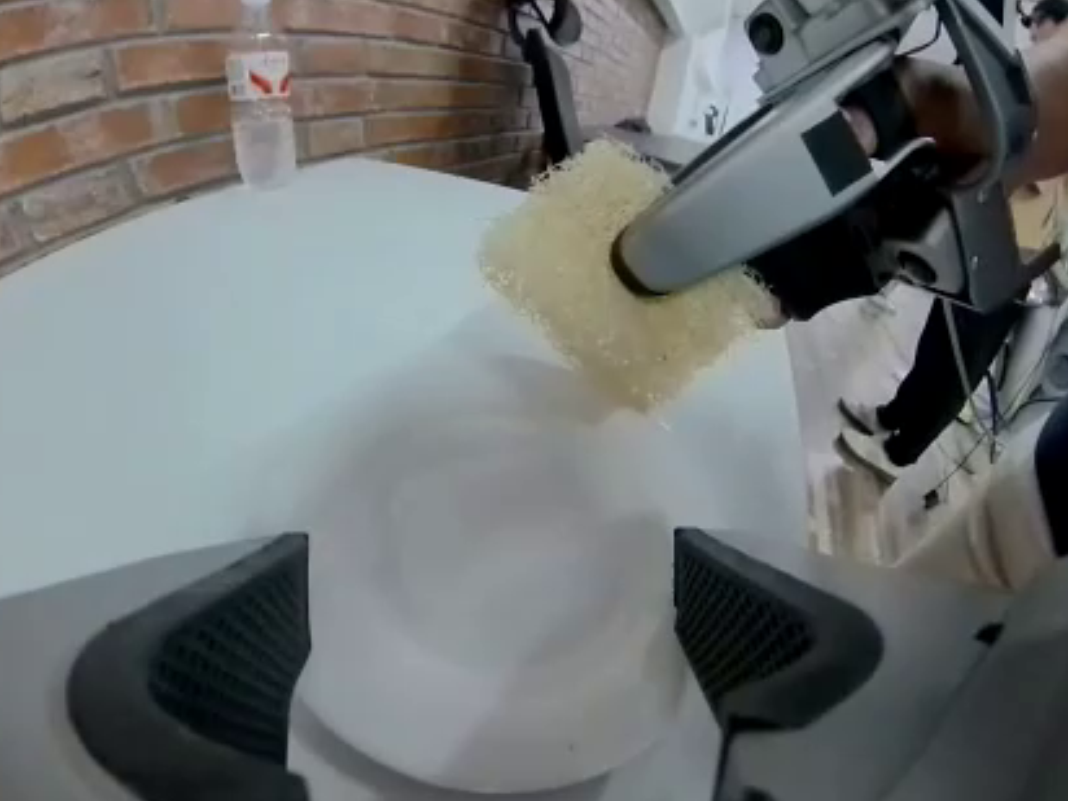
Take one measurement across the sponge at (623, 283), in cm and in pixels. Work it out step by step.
Real size ≈ 7.8 cm
Edges: (535, 181), (698, 369)
Size in pixels = √((698 − 535)² + (369 − 181)²) = 249 px
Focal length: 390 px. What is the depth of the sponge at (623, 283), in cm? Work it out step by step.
Depth = focal length × real size ÷ size in pixels = 390 × 7.8 ÷ 249 = 12.2 cm
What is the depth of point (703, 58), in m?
2.239
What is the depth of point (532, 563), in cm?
11.5
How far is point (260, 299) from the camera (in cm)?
22.1
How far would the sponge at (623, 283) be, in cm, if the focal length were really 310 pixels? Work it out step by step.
Depth = focal length × real size ÷ size in pixels = 310 × 7.8 ÷ 249 = 9.7 cm
